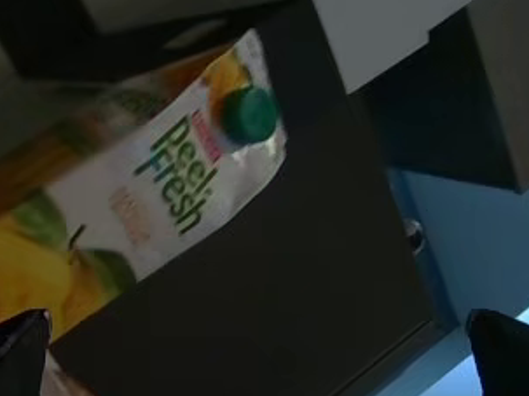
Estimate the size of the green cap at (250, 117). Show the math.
Actual span ≈ 2.8 cm
Opposite edges: (244, 87), (255, 142)
Span in the image = √((255 - 244)² + (142 - 87)²) = 56 px
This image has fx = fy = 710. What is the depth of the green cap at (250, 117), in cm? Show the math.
Depth = focal length × actual span / span in the image = 710 × 2.8 / 56 = 35.5 cm
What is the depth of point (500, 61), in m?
1.164
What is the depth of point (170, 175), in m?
0.336
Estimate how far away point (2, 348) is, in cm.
9.2
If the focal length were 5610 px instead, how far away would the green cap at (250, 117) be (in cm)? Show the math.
Depth = focal length × actual span / span in the image = 5610 × 2.8 / 56 = 280.5 cm
